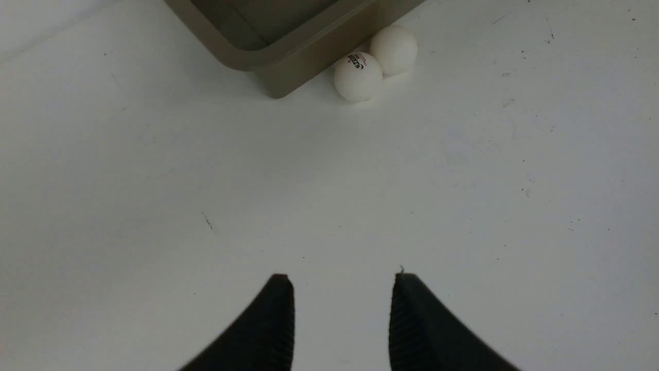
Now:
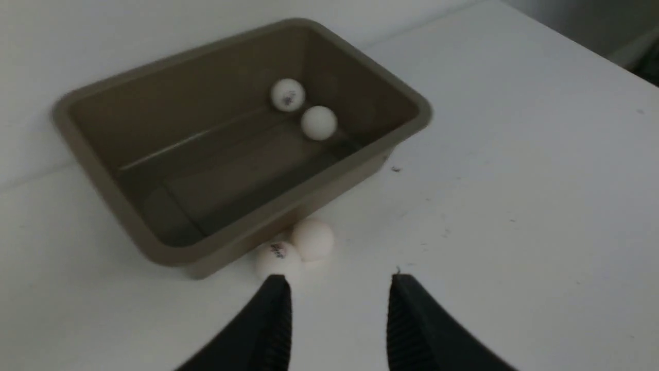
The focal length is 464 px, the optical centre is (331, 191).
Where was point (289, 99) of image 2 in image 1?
out of view
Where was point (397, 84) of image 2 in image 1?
out of view
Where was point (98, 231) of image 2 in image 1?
[175, 55]
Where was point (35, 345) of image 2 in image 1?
[133, 160]
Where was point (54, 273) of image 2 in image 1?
[141, 97]
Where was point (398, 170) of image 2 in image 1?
out of view
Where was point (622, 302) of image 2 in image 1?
out of view
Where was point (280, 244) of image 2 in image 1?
[359, 54]
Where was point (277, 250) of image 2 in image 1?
[355, 60]
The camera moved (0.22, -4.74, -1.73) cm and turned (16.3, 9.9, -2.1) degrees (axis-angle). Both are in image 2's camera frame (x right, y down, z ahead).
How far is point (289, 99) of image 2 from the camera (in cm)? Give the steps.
Same point in image 1: out of view, so can't triangulate
Depth by eye ≈ 55.5 cm
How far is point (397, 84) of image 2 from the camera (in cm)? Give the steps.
Same point in image 1: out of view, so can't triangulate
Depth by eye ≈ 49.1 cm
